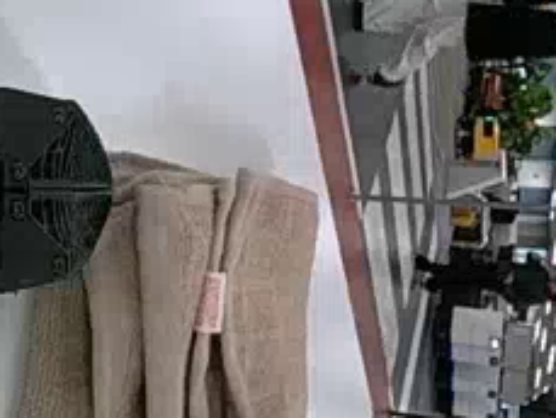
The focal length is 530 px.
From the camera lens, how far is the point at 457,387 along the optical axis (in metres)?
8.877

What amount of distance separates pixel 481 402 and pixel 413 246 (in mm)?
4320

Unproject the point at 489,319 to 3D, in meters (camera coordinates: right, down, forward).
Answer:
(3.333, 1.740, 8.286)

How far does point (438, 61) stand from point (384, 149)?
3.149 metres

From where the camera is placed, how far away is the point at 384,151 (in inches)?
181.16

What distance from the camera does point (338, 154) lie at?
11.179ft

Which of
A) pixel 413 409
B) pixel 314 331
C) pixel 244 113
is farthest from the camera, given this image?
pixel 413 409

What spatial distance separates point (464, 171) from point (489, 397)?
3.904 metres

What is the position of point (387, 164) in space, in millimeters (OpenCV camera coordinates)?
(991, -411, 4750)

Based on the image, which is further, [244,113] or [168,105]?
[244,113]

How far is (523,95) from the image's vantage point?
10583mm

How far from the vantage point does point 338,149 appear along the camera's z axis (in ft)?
11.167

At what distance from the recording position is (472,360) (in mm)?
8393

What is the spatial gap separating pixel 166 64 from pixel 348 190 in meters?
3.437

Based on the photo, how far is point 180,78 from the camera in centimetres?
29.4

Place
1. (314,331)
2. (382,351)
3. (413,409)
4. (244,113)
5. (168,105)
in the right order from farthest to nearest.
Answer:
(413,409), (382,351), (314,331), (244,113), (168,105)

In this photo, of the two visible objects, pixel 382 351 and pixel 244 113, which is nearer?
pixel 244 113

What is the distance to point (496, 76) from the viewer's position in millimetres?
11762

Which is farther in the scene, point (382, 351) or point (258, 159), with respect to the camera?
point (382, 351)

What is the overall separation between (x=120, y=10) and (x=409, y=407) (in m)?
6.818

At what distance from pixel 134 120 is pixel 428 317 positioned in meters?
7.814

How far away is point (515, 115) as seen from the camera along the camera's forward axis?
1025.0cm

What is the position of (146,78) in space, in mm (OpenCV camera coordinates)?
(-68, -67, 270)
